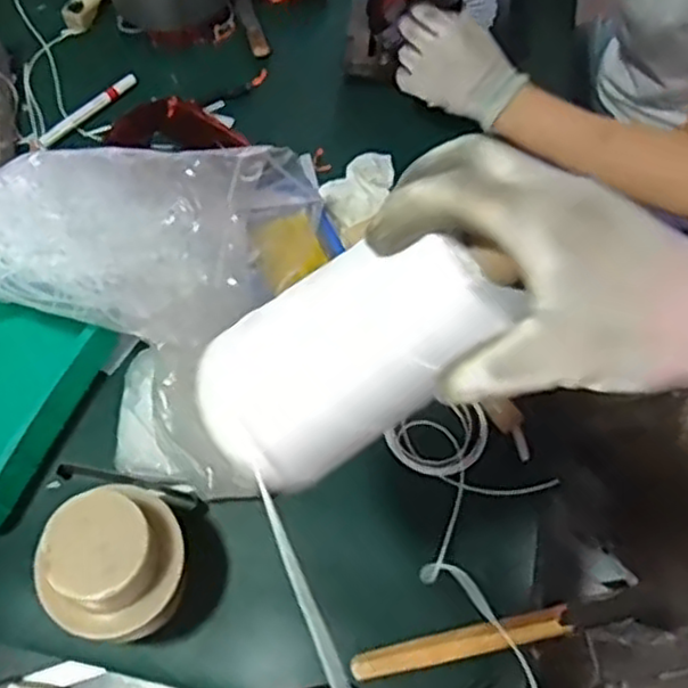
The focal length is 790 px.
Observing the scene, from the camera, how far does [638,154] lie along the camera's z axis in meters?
0.779

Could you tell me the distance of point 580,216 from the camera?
1.008ft

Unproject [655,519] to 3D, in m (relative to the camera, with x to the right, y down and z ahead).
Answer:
(0.508, 0.285, 1.375)

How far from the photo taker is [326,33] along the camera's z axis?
0.979m

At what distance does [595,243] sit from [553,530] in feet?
3.315

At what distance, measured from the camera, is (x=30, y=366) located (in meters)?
0.783

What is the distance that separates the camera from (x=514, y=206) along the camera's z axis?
1.003 ft

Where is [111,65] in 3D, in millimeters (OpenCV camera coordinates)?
(-298, -356, 963)

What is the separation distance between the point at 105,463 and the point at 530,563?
1.329ft

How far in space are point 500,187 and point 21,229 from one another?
1.739 ft

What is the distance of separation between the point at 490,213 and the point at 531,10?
2.571 feet

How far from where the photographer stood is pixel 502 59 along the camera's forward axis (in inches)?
31.68

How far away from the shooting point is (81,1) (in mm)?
972

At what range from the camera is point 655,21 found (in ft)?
3.016

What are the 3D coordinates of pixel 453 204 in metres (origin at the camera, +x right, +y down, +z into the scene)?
(0.042, -0.055, 0.307)

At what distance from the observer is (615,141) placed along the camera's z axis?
2.562 feet
